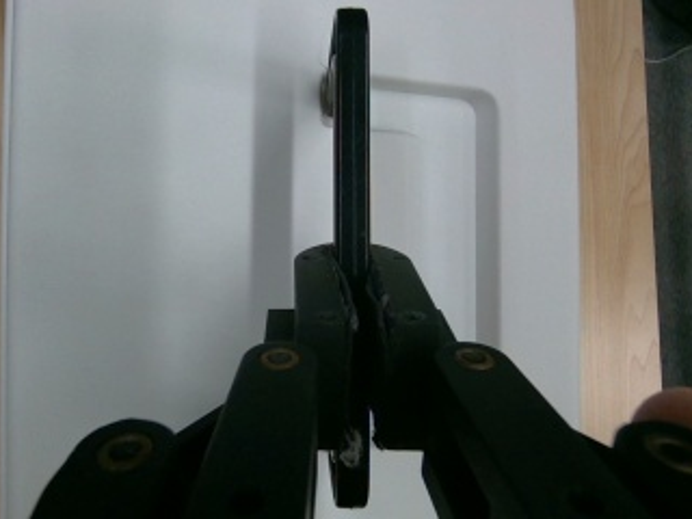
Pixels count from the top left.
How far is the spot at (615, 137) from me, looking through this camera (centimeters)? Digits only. 38.3
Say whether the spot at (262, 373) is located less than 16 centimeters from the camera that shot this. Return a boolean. true
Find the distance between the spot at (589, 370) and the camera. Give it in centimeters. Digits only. 36.5
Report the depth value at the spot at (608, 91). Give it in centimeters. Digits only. 38.3
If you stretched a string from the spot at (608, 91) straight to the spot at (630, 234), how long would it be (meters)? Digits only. 0.113
